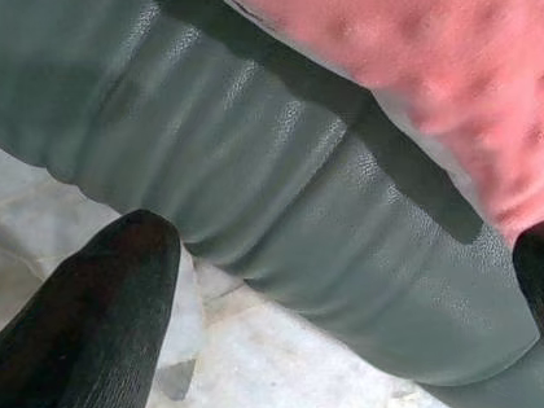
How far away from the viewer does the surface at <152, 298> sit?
8.8 centimeters

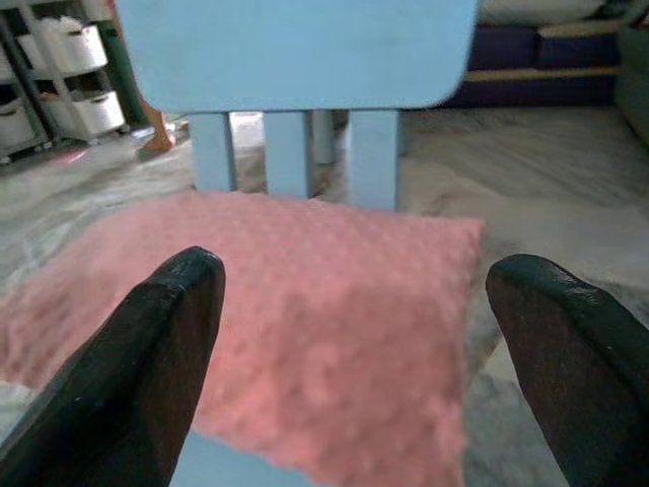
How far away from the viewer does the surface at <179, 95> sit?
42.1 centimeters

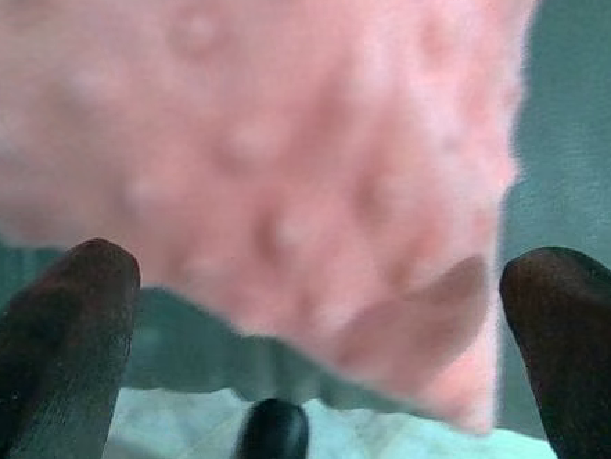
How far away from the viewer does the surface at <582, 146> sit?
15.5 centimeters

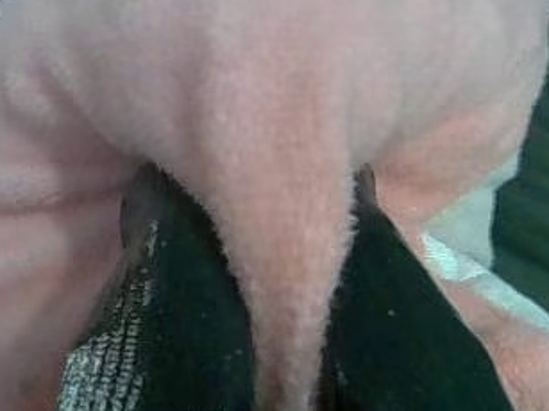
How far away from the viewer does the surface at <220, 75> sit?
7.1 centimeters

